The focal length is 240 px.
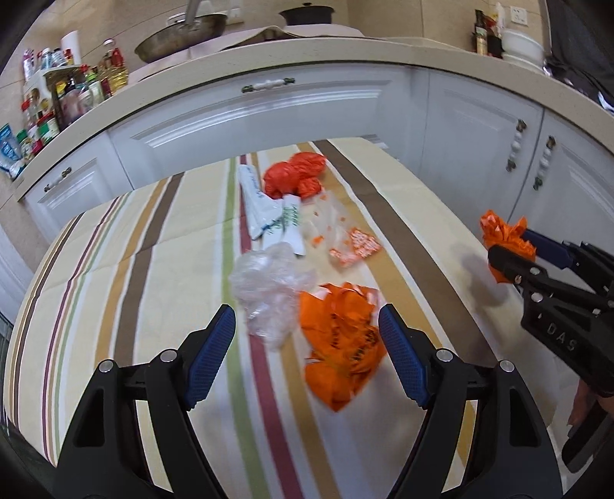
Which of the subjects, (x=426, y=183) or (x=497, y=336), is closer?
(x=497, y=336)

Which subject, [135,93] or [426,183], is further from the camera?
[426,183]

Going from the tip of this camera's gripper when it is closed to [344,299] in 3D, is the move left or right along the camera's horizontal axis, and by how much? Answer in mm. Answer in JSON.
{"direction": "right", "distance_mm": 21}

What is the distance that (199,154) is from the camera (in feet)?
1.611

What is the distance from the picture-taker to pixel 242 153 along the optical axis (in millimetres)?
530

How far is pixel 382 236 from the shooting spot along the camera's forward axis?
0.227m

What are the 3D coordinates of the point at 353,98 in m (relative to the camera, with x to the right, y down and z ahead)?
(0.117, -0.388, 0.520)

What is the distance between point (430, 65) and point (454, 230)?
1.667ft

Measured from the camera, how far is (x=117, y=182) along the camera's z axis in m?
0.434

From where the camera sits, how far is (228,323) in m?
0.105

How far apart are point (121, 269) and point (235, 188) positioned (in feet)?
0.651

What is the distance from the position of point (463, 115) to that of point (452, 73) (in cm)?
11.5

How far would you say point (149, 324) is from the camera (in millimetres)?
177

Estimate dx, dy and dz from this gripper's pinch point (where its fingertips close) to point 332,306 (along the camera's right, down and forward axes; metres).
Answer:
(0.015, 0.001, 0.011)

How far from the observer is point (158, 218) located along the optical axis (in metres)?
0.299

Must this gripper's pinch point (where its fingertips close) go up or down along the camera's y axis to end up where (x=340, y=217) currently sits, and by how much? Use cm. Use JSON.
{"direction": "up", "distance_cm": 6.1}

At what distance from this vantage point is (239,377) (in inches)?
5.67

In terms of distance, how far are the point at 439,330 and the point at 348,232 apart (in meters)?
0.110

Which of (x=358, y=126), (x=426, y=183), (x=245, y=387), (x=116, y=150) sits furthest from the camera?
(x=426, y=183)

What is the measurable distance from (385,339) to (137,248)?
0.308 metres

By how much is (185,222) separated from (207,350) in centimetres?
24.9

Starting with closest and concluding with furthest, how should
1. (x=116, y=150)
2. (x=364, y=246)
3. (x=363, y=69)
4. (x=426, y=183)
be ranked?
(x=364, y=246) < (x=116, y=150) < (x=363, y=69) < (x=426, y=183)

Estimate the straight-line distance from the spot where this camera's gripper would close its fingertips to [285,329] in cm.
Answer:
4.1

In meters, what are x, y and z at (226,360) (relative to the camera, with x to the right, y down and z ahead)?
(-0.060, 0.083, 0.154)

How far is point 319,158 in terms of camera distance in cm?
30.0

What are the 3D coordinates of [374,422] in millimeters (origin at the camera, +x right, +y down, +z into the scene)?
(41, 108, 113)

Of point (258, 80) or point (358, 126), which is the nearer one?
point (258, 80)
